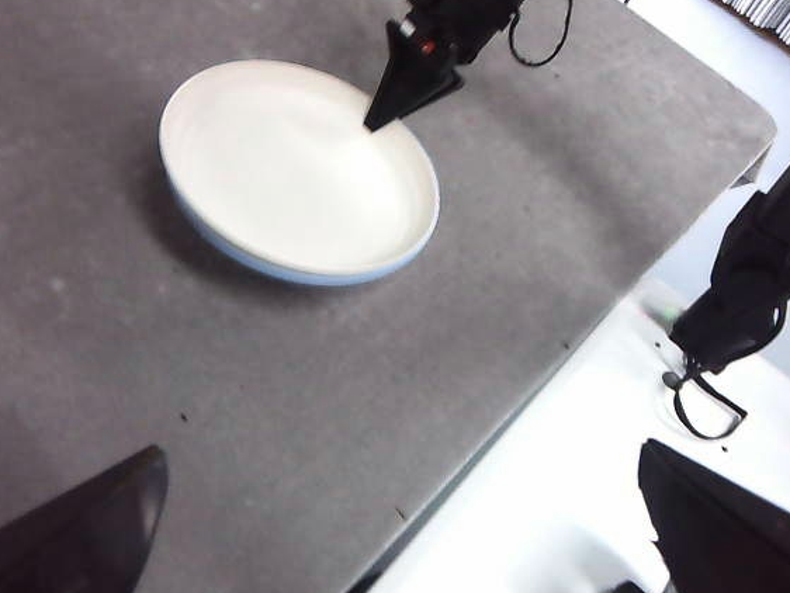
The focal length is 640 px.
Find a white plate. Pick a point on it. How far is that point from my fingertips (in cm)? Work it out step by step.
Where the fingertips would meet: pixel (410, 460), depth ≈ 12.3 cm
White plate: pixel (315, 200), depth ≈ 54.0 cm
Ahead = object depth − fingertip depth = 54.0 − 12.3 = 41.7 cm
Right of the fingertips ≈ -7.7 cm
Down from the fingertips ≈ -12.0 cm
Total distance = √(ahead² + right² + down²) = √(41.7² + (-7.7)² + (-12.0)²) = 44.1 cm
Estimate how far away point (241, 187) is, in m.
0.516
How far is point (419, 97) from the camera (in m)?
0.565
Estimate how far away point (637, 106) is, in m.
0.843
